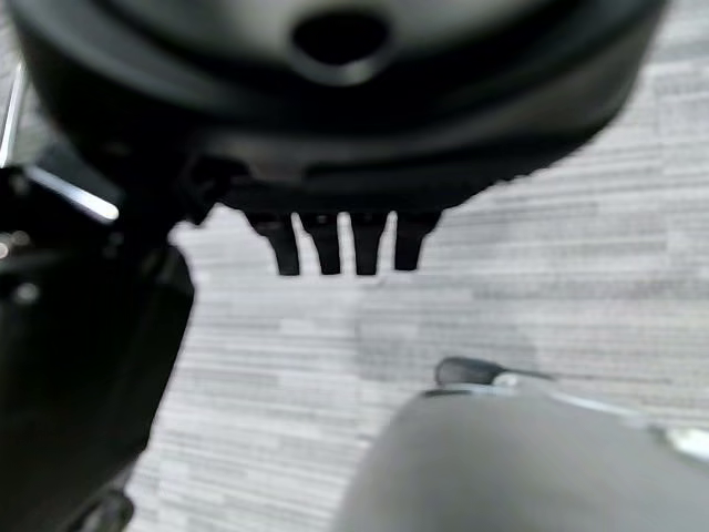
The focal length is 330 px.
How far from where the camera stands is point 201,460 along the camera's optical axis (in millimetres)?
709

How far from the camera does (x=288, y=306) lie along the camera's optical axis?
2.153ft

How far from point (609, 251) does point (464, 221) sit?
0.713 feet

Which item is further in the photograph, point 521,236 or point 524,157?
point 521,236

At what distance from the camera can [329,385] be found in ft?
2.04

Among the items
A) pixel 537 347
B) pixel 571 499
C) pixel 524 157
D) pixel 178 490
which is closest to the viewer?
pixel 524 157

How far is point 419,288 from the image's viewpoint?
58.0cm

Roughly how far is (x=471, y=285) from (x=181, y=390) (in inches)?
25.45

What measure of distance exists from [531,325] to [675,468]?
0.35 meters

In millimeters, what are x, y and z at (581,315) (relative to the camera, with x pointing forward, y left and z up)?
(512, -348, -58)

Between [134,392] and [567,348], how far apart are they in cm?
58.9

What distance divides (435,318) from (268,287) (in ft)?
1.09

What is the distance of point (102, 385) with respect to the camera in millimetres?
62

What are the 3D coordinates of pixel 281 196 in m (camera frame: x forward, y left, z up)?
(0.069, 0.015, 0.017)

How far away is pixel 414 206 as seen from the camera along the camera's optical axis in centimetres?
7.6

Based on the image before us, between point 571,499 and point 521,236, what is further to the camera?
point 521,236

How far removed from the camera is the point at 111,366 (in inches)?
2.50

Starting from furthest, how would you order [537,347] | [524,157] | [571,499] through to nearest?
[537,347]
[571,499]
[524,157]

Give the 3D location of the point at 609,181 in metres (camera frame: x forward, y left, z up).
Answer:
(0.517, -0.396, 0.148)

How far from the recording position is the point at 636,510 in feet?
0.54

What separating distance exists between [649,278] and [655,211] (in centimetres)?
10.2

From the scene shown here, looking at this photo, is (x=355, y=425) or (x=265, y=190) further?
(x=355, y=425)

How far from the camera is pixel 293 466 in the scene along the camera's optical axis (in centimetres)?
64.0
